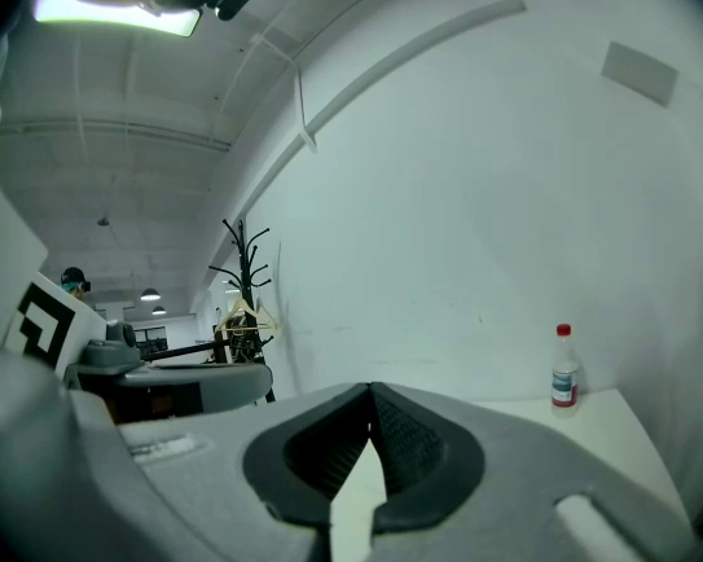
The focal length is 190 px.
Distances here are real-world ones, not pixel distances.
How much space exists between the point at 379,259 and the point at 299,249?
1.824ft

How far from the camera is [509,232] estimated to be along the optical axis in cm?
42.7

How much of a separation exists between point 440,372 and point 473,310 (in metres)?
0.234

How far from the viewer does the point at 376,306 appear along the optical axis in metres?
0.743

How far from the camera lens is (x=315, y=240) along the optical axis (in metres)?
0.994

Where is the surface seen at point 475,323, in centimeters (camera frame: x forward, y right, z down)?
(49.7, 35.9, 12.3)

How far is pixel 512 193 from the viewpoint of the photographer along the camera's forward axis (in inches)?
16.24

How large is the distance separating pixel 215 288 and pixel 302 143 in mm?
4216

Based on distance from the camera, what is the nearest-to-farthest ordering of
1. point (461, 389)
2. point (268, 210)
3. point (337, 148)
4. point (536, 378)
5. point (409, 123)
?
1. point (536, 378)
2. point (461, 389)
3. point (409, 123)
4. point (337, 148)
5. point (268, 210)

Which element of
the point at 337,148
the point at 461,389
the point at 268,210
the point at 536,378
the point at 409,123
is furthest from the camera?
the point at 268,210

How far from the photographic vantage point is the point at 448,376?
0.549 meters

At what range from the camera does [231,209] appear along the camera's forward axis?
1.900 m

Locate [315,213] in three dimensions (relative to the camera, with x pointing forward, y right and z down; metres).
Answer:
(0.991, -0.191, -0.354)

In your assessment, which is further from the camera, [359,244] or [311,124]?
[311,124]

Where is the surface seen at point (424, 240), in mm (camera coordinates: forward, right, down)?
(603, 235, -134)

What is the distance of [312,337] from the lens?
1.032 m

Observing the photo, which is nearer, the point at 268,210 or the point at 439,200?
the point at 439,200

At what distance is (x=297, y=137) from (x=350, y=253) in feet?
2.746

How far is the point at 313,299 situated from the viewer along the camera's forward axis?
1014mm

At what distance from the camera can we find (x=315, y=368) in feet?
3.392

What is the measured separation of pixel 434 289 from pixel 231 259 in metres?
3.071

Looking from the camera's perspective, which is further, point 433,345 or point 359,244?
point 359,244

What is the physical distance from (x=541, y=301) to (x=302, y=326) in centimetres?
108.0
